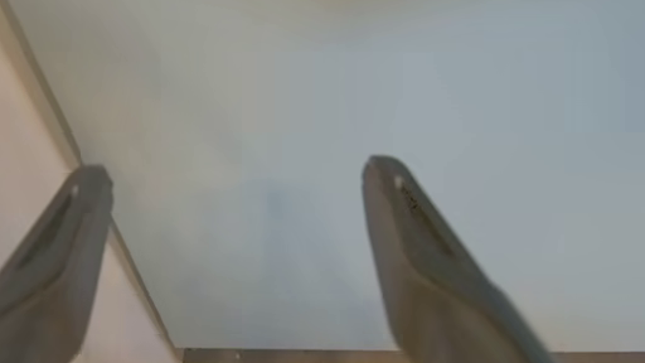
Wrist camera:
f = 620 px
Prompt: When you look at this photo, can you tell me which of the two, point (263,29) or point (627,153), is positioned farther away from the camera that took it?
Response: point (627,153)

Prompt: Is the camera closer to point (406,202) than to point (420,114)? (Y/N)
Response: Y

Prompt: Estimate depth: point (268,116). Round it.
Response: Somewhere near 25 cm.

